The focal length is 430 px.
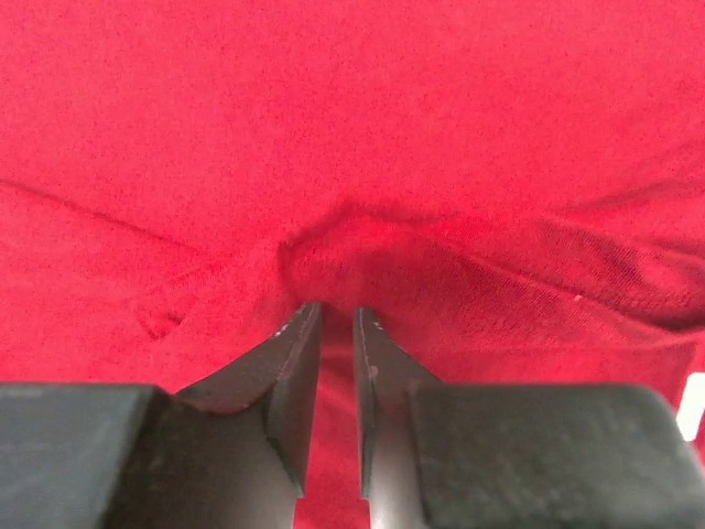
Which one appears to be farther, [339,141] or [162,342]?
[162,342]

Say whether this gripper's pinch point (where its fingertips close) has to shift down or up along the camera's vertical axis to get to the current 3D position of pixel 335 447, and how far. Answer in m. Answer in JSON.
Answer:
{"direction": "down", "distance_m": 0.055}

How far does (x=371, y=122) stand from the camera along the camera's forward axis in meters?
0.14

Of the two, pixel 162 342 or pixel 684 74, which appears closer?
pixel 684 74

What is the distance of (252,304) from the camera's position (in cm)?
15.4

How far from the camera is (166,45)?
0.478 feet

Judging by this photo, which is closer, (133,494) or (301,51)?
(133,494)

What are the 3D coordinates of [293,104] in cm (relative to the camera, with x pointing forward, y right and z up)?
(14.5, -2.0, 5.6)

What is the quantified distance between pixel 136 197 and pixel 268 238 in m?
0.05

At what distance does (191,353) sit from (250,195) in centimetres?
6.8

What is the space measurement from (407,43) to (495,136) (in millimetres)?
41

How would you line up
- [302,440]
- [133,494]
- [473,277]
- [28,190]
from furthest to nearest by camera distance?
[28,190] > [473,277] > [302,440] > [133,494]

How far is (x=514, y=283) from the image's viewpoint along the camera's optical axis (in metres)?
0.14

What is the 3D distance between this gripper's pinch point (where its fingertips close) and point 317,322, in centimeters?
0.9

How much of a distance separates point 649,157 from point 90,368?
22.4cm

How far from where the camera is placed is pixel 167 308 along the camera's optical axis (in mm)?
166

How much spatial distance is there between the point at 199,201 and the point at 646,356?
0.17 meters

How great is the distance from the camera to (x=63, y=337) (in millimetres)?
178

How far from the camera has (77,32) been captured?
14.9 cm

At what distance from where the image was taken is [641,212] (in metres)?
0.13

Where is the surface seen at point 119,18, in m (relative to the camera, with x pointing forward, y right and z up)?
(0.146, -0.080, 0.086)

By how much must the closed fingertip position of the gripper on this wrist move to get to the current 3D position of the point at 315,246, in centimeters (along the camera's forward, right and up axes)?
(0.3, -0.7, 2.5)

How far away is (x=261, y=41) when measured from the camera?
0.464 feet

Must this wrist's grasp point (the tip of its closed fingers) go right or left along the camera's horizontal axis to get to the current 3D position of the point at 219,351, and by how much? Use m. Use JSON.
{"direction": "left", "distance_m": 0.045}

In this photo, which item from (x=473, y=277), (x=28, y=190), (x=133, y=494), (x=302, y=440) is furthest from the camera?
(x=28, y=190)

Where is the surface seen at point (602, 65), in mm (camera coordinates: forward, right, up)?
(130, 76, 63)

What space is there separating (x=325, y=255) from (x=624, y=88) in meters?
0.11
